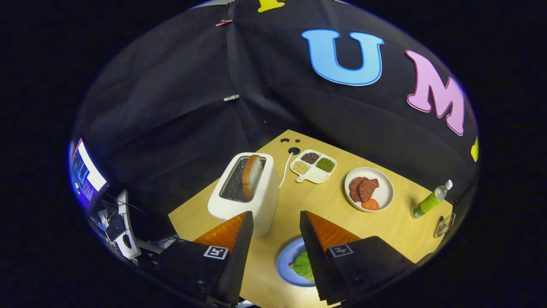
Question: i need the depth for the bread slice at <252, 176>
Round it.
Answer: 29 cm

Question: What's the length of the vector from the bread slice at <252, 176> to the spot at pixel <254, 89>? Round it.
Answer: 74 cm

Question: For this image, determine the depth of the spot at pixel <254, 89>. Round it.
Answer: 78 cm

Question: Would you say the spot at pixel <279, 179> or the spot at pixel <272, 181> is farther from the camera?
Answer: the spot at pixel <279, 179>

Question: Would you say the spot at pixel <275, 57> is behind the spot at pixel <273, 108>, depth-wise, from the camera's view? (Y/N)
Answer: N

